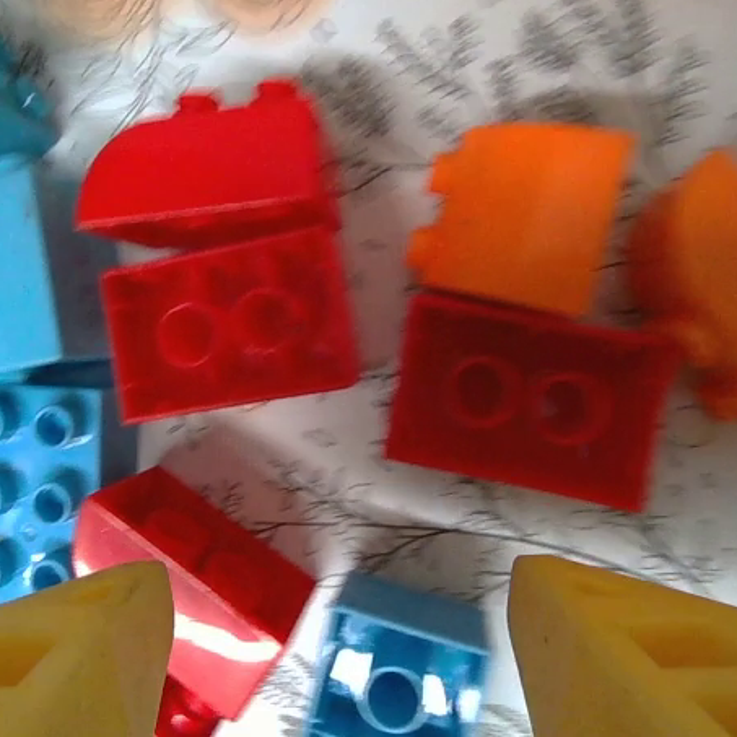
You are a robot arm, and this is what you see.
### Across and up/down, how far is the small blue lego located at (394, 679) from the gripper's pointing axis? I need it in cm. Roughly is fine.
right by 1 centimetre / down by 4 centimetres

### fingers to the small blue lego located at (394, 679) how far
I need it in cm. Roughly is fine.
~5 centimetres

